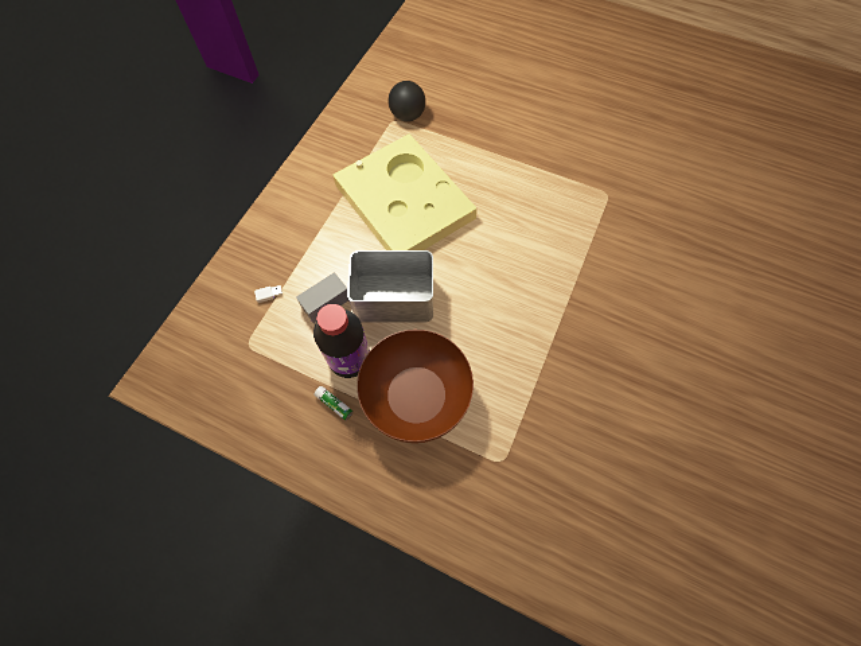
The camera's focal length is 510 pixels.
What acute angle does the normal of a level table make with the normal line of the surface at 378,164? 0 degrees
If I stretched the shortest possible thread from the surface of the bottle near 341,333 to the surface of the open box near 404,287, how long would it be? 2.2 cm
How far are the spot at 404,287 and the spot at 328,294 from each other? 9.9 cm
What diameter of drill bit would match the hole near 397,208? 2.7 cm
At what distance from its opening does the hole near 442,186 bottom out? 0.3 cm
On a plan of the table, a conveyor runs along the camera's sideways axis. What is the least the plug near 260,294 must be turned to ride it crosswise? 73 degrees
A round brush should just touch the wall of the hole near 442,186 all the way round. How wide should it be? 2.0 cm
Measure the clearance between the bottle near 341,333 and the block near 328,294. 3.9 cm
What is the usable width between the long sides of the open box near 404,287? 6.6 cm
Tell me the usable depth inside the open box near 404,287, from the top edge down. 5.8 cm
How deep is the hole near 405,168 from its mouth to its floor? 1.8 cm
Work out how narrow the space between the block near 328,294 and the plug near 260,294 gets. 3.1 cm
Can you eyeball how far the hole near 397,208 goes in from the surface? 0.8 cm
